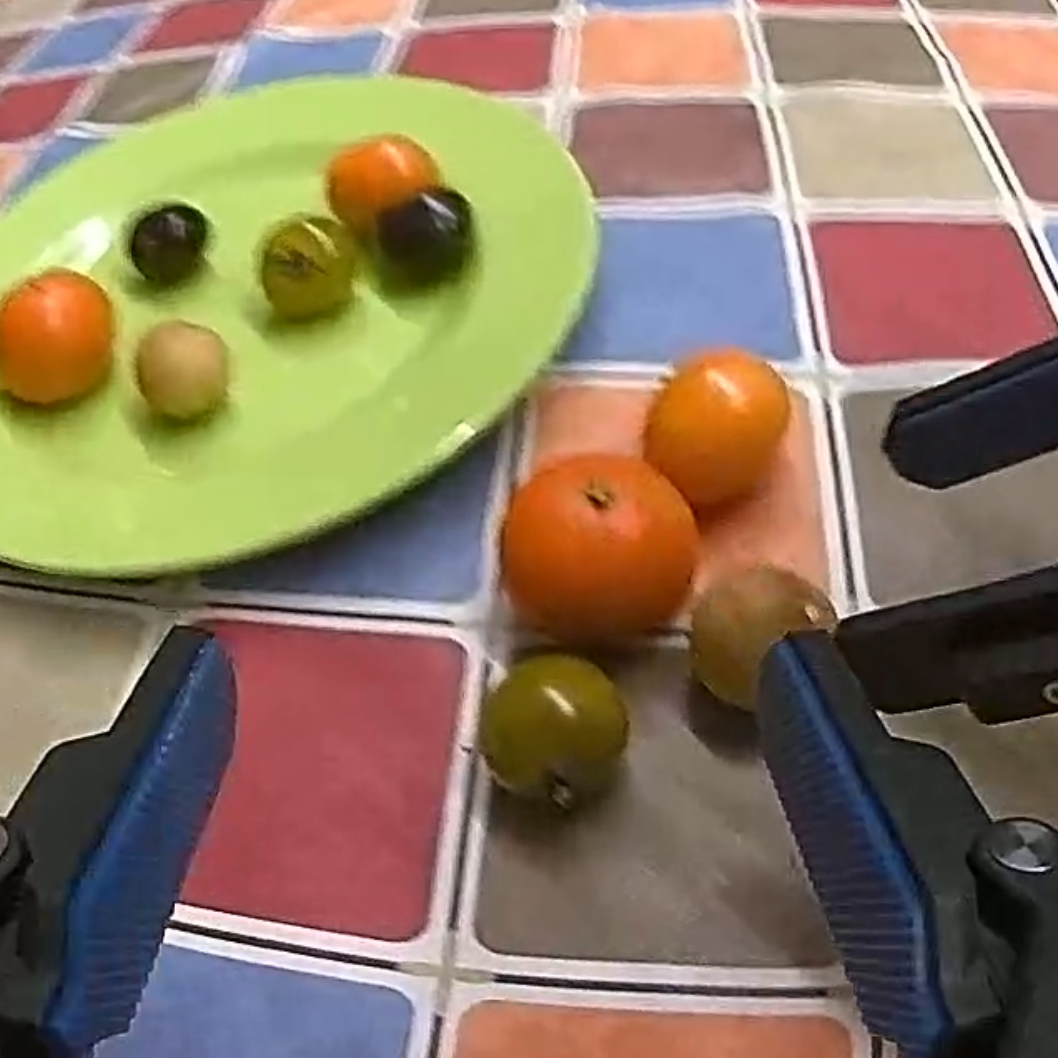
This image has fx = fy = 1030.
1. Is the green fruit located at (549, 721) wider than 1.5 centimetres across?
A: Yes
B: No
A
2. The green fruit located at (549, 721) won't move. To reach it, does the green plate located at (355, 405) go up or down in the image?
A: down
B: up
A
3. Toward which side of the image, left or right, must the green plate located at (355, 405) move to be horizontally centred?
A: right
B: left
A
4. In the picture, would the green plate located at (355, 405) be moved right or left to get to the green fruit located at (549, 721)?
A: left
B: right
B
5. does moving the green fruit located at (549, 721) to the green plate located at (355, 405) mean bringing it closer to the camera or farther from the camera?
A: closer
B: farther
B
